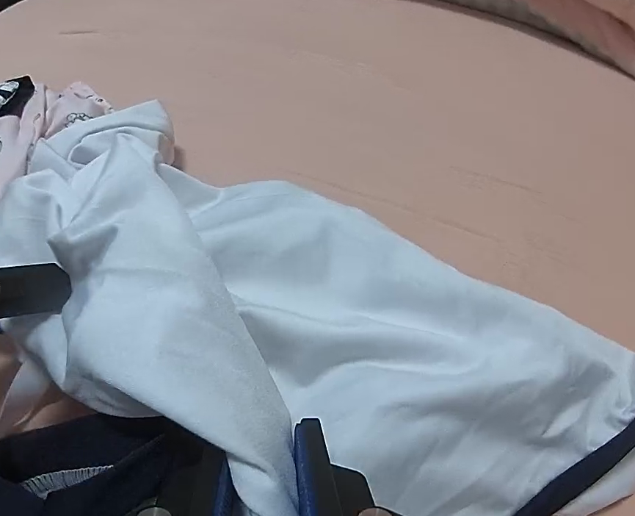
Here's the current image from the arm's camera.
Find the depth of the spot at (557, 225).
Maybe 10.5 inches.

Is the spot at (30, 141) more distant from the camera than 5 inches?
yes

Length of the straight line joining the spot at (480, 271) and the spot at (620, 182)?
Somewhere around 7.5 inches.

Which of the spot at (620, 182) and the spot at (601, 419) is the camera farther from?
The spot at (620, 182), it's more distant.

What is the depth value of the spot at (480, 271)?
Depth: 9.3 inches.

